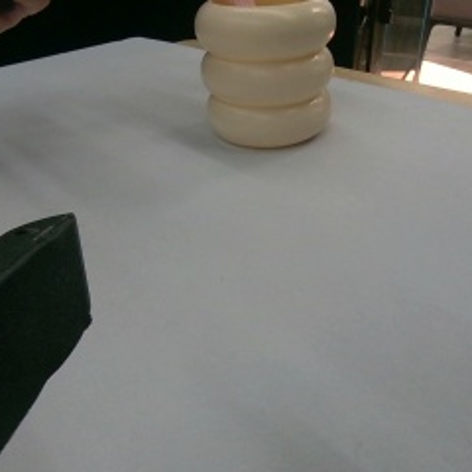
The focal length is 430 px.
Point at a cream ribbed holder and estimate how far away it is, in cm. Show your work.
Pixel: (268, 75)
Opposite edges: (201, 74), (331, 74)
Span in pixels = 331 - 201 = 130 px
Physical span ≈ 9.7 cm
Distance = focal length · physical span / span in pixels = 430 · 9.7 / 130 = 32.1 cm
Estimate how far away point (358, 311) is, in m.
0.194
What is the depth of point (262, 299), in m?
0.202
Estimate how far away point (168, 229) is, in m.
0.252
